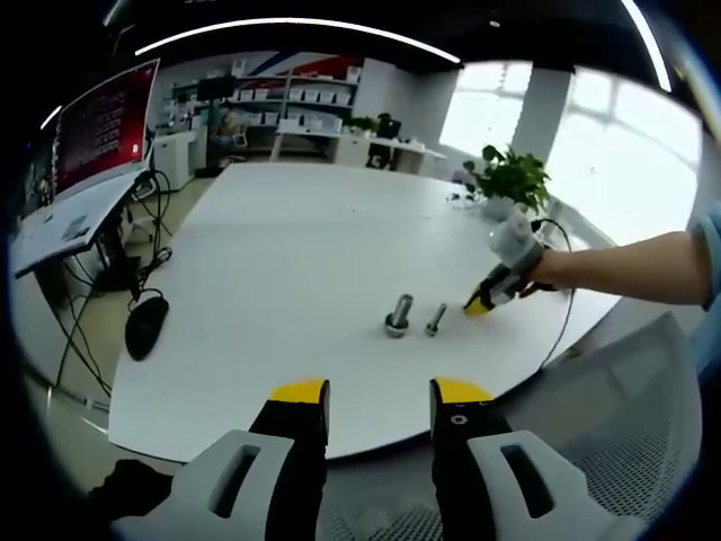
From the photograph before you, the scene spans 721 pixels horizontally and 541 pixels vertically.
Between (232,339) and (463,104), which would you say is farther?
(463,104)

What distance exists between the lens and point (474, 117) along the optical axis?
126.27 inches

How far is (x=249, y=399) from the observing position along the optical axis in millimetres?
222

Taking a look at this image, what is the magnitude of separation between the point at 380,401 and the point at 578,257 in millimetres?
351

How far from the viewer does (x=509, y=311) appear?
0.457m

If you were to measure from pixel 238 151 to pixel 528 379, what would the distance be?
4.881 meters

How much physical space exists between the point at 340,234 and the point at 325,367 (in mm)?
346

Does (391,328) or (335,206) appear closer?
(391,328)

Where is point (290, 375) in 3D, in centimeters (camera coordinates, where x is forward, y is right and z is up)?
(26.3, -10.4, -12.5)

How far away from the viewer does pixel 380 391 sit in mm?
273

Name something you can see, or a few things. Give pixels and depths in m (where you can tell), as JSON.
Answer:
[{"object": "potted plant", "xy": [508, 180], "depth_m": 0.849}, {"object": "monitor", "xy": [107, 122]}, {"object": "slimmer", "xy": [435, 321], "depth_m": 0.363}, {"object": "thicker", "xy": [399, 317], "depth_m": 0.336}, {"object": "table", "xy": [282, 259], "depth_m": 0.438}]

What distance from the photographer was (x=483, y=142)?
3.155 m

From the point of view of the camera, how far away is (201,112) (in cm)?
232.7

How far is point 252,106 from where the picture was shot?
3540 millimetres

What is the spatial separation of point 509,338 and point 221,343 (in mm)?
484

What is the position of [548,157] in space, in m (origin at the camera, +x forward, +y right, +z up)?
(2.097, 2.136, 1.449)

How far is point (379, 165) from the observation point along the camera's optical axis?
3451 mm

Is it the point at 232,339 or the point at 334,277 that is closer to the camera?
the point at 232,339
